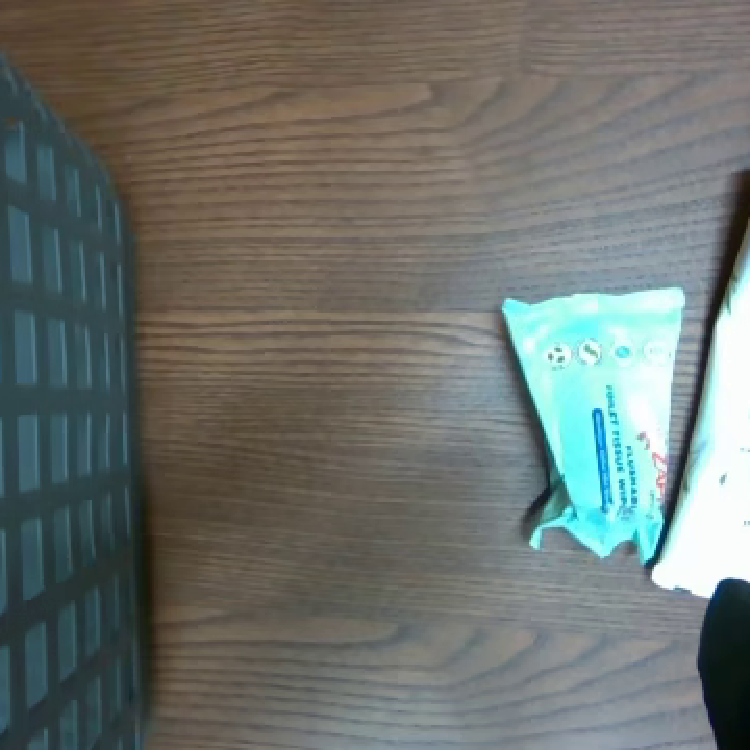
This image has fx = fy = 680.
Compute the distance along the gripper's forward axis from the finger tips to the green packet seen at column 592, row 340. Approximately 22.0 cm
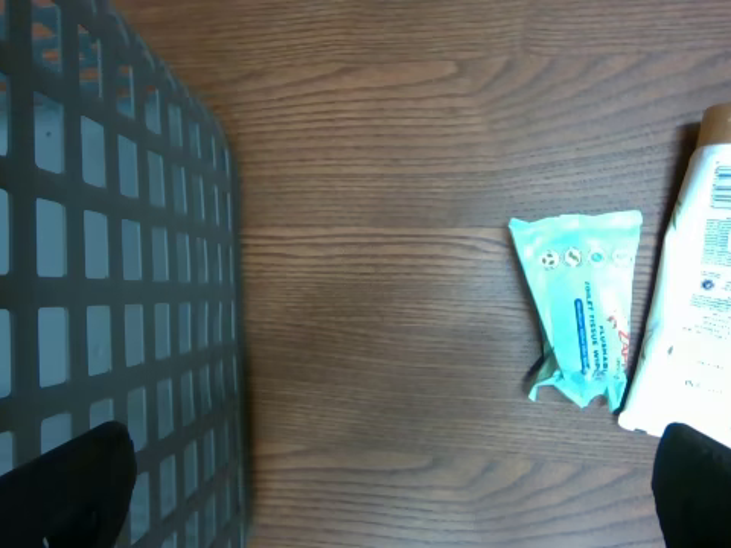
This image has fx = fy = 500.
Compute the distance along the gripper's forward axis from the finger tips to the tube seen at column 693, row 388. Approximately 17.3 cm
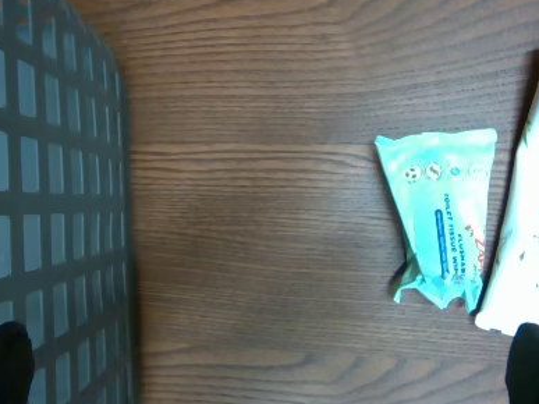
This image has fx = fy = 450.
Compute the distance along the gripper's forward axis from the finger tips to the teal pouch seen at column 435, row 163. Approximately 22.0 cm
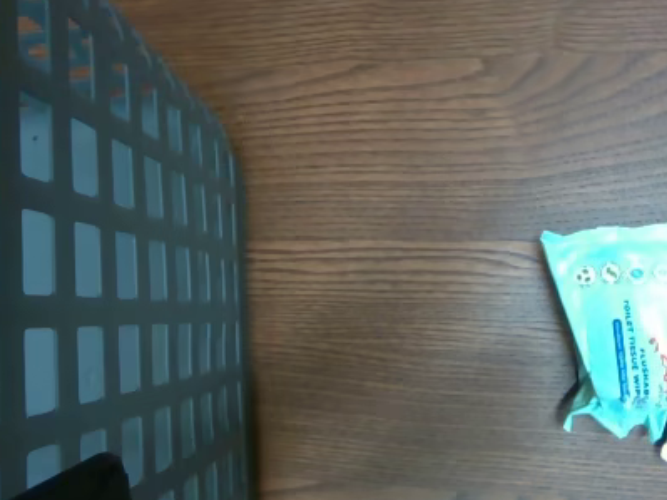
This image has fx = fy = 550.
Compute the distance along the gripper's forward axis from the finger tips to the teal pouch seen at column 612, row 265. Approximately 22.0 cm
